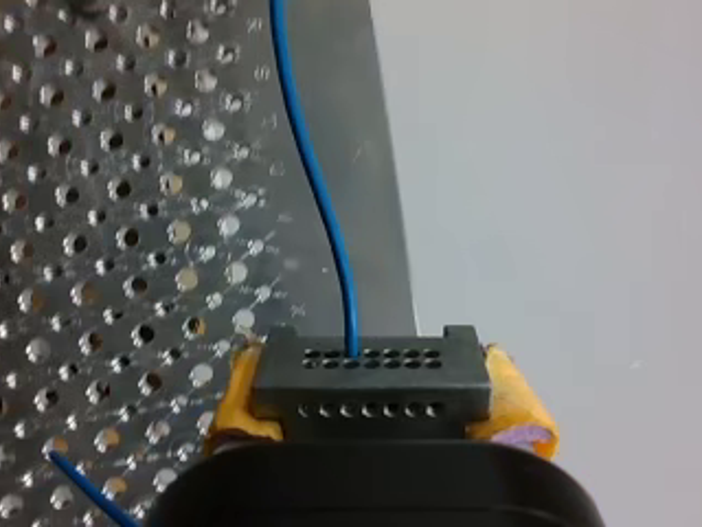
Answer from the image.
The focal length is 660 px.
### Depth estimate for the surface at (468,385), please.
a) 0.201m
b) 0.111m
b

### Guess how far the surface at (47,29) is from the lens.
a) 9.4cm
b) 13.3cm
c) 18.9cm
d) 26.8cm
d

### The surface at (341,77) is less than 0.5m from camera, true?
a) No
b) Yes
b

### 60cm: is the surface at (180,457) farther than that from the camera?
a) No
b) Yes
a

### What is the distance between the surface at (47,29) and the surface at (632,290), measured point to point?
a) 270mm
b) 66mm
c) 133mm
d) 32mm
a

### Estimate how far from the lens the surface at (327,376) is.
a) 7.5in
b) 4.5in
b

